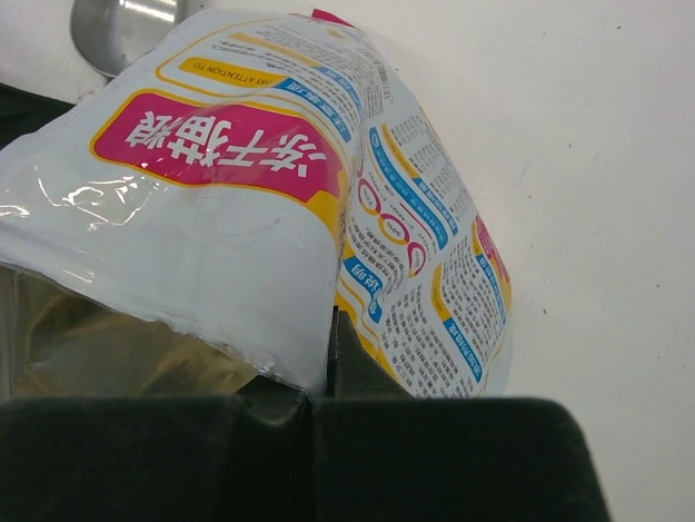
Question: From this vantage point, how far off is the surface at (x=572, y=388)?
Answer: 432 mm

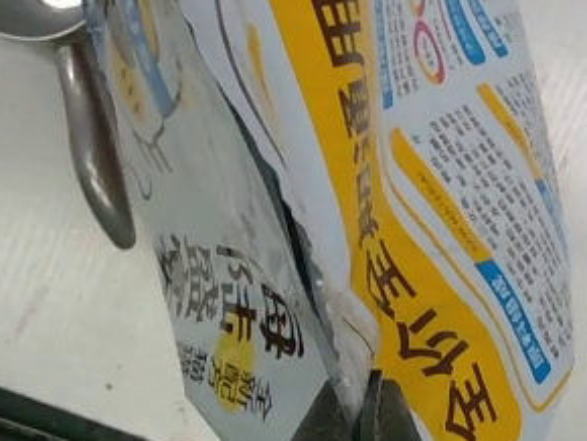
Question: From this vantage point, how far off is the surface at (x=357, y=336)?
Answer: 135 mm

